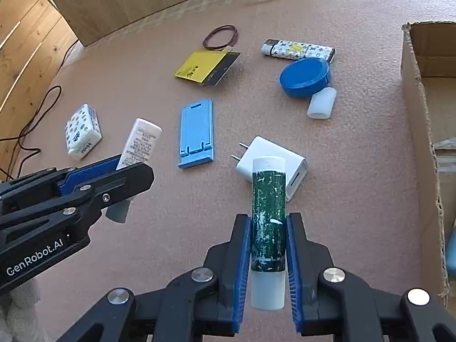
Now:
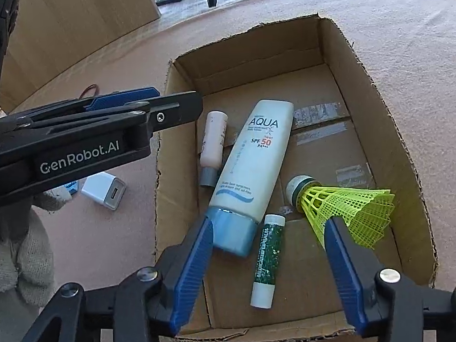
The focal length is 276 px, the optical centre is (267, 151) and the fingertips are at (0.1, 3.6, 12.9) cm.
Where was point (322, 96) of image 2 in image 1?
out of view
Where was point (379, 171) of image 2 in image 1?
out of view
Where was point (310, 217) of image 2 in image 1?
out of view
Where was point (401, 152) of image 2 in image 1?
out of view
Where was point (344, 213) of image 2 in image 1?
out of view
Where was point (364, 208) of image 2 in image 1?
out of view
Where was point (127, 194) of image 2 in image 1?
[309, 182]
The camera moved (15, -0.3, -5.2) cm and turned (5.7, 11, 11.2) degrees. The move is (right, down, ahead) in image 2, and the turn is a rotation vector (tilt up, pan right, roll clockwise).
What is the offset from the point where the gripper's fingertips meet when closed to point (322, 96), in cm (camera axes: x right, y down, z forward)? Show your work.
In image 1: out of view, so can't triangulate
Estimated depth ≈ 26.7 cm
Right of the camera ≈ 5.5 cm
Down from the camera ≈ -5.4 cm
From the fingertips = (right, down, depth) - fingertips = (5.5, -5.4, 26.7) - (0.1, 3.6, 12.9) = (5.4, -9.0, 13.8) cm
Between the fingers? no
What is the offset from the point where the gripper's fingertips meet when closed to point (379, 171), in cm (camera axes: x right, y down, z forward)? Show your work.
In image 1: out of view, so can't triangulate
Estimated depth ≈ 20.4 cm
Right of the camera ≈ 8.8 cm
Down from the camera ≈ 1.6 cm
From the fingertips = (right, down, depth) - fingertips = (8.8, 1.6, 20.4) - (0.1, 3.6, 12.9) = (8.7, -2.0, 7.5) cm
Between the fingers? no
